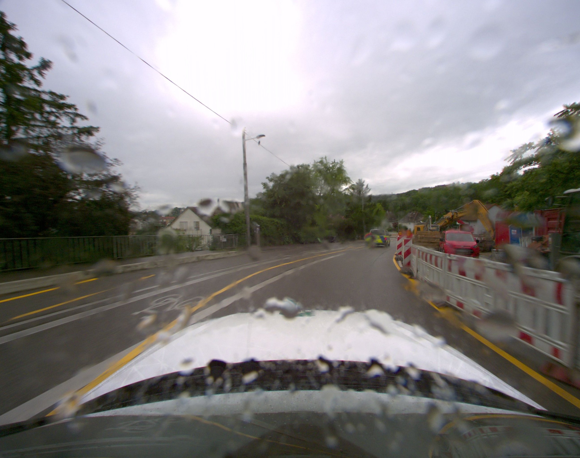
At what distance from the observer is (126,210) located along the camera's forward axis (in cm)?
1157

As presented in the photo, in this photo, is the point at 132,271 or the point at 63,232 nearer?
the point at 132,271

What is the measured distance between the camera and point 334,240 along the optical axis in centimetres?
3233

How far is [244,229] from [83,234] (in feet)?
28.8

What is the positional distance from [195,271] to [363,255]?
943 cm

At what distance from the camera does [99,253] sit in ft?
32.8

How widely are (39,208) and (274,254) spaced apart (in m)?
9.79

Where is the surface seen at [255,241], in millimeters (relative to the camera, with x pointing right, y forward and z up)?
(-3008, 17047, -1076)

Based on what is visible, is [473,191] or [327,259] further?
[473,191]

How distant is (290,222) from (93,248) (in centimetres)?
1588

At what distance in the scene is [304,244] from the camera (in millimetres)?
21585

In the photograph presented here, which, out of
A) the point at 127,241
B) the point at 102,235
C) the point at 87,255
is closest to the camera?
the point at 87,255

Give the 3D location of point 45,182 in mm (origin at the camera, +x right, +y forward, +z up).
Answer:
(-8402, 7338, 1504)

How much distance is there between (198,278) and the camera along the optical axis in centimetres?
650

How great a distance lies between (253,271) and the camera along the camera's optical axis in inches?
301

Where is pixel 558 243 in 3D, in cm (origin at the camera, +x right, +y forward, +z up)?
(671, 550, -39)

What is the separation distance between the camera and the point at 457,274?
411cm

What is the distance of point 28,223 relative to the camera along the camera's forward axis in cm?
682

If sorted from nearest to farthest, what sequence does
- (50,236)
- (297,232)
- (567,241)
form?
(567,241) < (50,236) < (297,232)

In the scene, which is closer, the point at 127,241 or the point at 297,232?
the point at 127,241

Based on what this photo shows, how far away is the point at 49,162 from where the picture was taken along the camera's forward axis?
6.73 meters

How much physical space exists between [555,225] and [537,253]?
3.71ft

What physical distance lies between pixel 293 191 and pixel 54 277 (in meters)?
17.8
